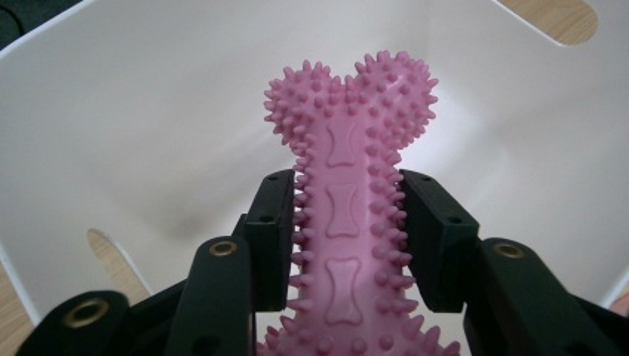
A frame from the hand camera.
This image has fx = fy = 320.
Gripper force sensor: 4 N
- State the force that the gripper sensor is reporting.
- The gripper force sensor reads 4 N.
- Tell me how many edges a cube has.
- 12 edges
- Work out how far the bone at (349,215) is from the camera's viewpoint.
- 8.7 cm.
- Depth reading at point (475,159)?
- 25.4 cm.
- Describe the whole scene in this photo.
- A black two-fingered gripper is holding a pink, bone-shaped toy covered in small rounded spikes. Behind it is a white bin with oval handle openings, through which a wood-look surface shows.
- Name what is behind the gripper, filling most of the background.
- A white plastic bin
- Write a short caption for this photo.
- Gripper holding a pink spiky bone toy
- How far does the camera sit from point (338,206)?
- 8.8 cm.
